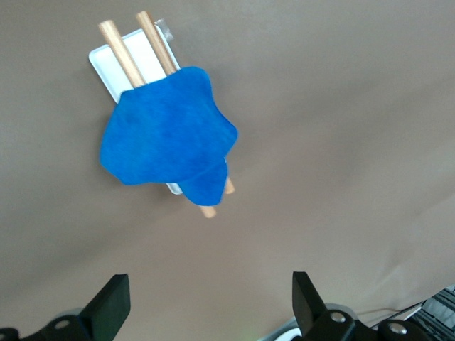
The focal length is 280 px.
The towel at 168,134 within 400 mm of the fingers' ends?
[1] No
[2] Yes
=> [2]
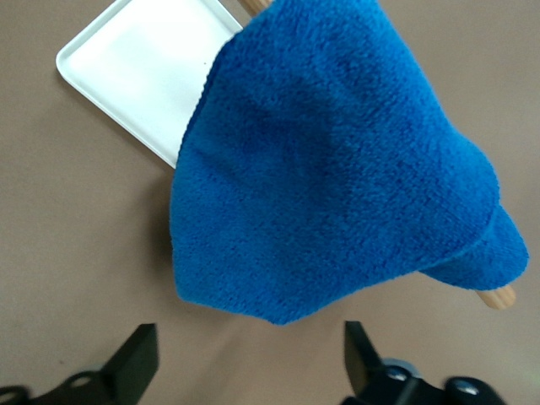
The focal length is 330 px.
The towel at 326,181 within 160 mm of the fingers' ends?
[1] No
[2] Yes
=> [2]
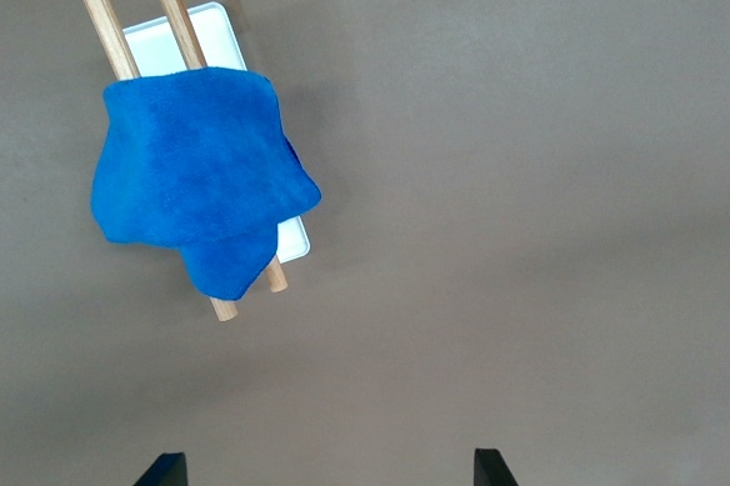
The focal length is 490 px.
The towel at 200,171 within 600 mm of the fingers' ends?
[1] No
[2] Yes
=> [2]
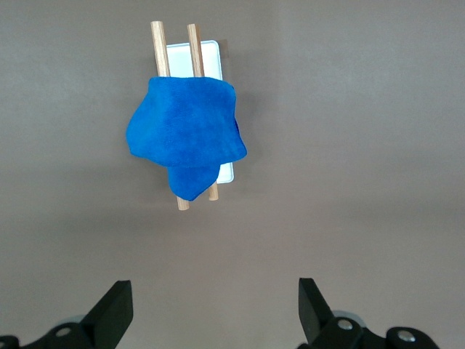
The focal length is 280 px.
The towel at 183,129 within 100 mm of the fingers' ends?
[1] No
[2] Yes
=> [1]
